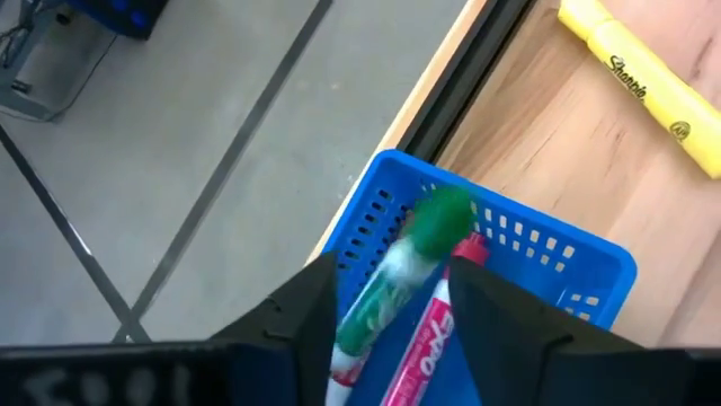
Should a rope on the yellow marker located at (684, 113) be pulled leftwards to centre it in the frame?
yes

Looking at a see-through print of this image from the printed side, is the pink marker located at (424, 350) to the left or right of the yellow marker located at (684, 113)?
left

